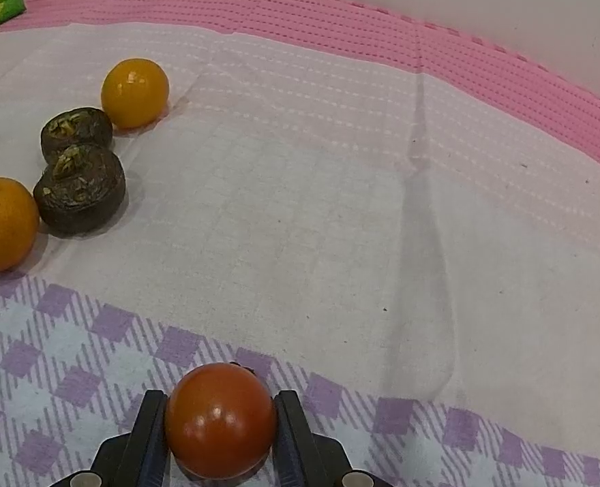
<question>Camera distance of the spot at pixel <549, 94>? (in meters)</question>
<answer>Approximately 0.34 meters.</answer>
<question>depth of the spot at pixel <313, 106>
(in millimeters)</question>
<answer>Somewhere near 239 millimeters.</answer>
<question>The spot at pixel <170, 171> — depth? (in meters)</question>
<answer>Somewhere near 0.19 meters.</answer>
